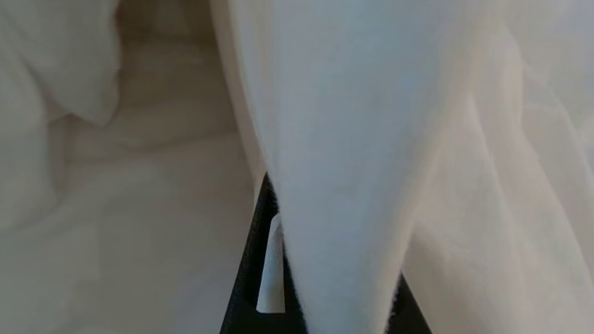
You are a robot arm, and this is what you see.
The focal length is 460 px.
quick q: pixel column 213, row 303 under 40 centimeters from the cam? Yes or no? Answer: Yes
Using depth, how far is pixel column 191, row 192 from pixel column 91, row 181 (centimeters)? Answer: It's about 4.0 centimeters.
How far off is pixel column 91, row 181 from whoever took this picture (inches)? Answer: 6.9 inches or so.
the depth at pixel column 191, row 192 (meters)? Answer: Its depth is about 0.177 meters.
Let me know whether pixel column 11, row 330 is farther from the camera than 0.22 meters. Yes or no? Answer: No
